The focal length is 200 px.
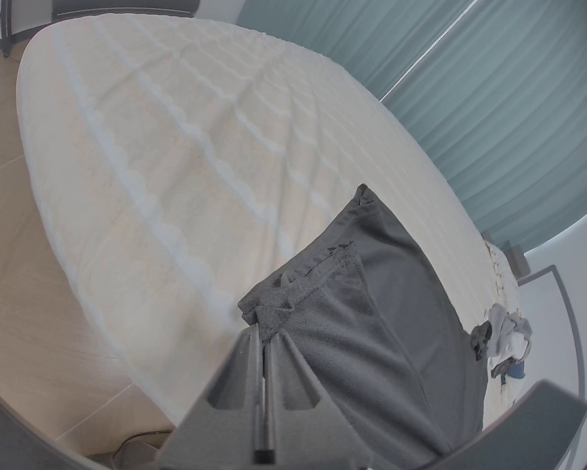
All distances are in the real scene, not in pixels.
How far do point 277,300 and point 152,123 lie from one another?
187 mm

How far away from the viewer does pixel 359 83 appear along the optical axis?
1036mm

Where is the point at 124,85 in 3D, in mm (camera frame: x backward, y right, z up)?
(-136, -175, 162)

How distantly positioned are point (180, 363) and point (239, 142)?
201 millimetres

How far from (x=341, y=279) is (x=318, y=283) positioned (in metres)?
0.03

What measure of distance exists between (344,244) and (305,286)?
69 mm

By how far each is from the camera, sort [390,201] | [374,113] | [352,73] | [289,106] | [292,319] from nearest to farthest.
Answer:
[292,319], [289,106], [390,201], [374,113], [352,73]

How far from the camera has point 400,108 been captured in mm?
1279

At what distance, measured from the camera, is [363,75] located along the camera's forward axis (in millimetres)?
1272

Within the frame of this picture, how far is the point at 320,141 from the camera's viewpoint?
0.29 metres

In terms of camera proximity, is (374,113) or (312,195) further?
(374,113)

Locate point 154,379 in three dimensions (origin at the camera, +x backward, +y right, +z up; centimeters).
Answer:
(-8.5, -7.7, -8.6)

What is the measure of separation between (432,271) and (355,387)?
24.1cm

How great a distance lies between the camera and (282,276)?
0.462 ft

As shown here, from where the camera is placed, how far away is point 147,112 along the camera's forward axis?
14.2 cm

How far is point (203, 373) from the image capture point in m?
0.10

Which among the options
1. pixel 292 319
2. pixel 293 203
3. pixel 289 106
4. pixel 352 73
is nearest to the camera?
pixel 292 319

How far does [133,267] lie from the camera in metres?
0.10

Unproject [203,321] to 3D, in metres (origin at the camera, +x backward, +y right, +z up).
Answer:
(-0.111, -0.054, -0.054)

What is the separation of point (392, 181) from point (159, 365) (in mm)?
462

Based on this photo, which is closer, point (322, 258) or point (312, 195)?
point (322, 258)

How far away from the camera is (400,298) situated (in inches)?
8.84

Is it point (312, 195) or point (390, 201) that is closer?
point (312, 195)
